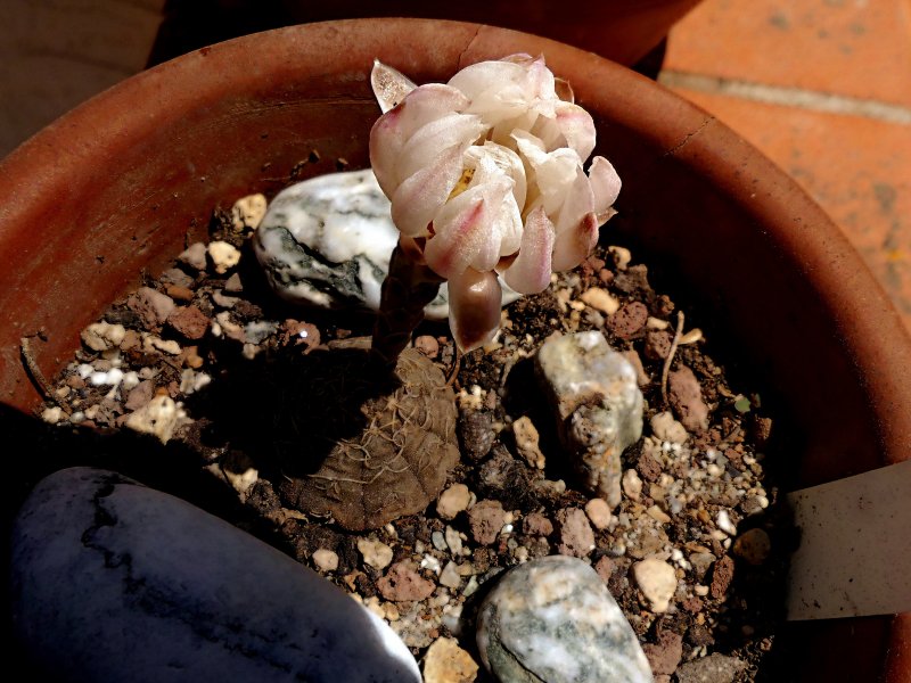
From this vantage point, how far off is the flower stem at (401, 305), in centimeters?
Maybe 22.1 centimeters.
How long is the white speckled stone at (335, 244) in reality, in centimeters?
6.4 centimeters or so.
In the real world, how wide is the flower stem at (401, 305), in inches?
Approximately 0.3 inches.
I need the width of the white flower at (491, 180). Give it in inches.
Best guess: 1.5 inches.
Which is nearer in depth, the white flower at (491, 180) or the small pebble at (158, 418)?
The white flower, by the look of it.
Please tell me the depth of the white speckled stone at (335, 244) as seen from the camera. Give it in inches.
Somewhere near 11.1 inches.
